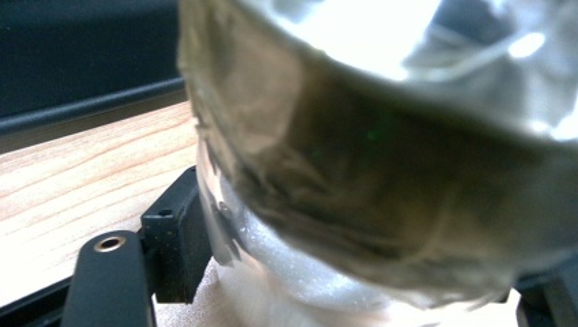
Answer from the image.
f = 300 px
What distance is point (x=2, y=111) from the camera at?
Roughly 14.0 cm.
